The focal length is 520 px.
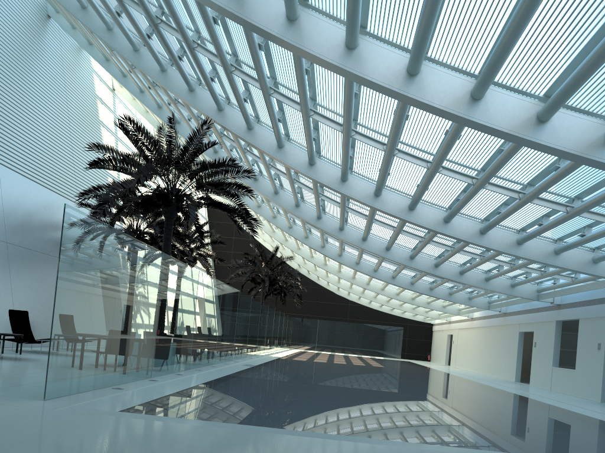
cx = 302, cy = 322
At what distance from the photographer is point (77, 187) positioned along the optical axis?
21.2m

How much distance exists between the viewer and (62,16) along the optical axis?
20533 millimetres

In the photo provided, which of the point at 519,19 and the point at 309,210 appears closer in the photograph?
the point at 519,19

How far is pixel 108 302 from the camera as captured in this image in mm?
8438

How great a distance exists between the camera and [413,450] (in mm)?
5796

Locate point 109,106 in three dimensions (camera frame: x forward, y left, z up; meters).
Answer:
(25.73, 9.67, 10.79)

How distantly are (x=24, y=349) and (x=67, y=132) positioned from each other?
10319mm

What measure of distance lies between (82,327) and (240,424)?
2.93m

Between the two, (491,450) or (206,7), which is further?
(206,7)

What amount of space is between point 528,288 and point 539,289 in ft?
1.31

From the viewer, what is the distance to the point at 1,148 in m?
16.3

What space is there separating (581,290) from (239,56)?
1184cm

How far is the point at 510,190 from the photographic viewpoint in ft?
33.8

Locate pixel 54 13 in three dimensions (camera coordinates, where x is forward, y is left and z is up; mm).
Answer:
(20556, 9915, 12325)

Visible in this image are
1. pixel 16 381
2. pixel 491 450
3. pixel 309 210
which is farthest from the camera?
pixel 309 210

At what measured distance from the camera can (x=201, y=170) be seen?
12743 millimetres

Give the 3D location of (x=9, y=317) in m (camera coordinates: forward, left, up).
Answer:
(14.30, 8.14, 0.13)

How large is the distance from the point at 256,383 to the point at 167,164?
6.53 meters

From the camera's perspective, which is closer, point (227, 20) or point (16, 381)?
point (16, 381)

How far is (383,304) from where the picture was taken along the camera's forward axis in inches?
1475

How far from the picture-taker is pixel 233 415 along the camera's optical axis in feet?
24.0

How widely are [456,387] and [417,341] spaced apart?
27.1m

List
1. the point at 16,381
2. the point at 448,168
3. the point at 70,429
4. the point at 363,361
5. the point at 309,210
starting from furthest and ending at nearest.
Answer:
1. the point at 363,361
2. the point at 309,210
3. the point at 448,168
4. the point at 16,381
5. the point at 70,429
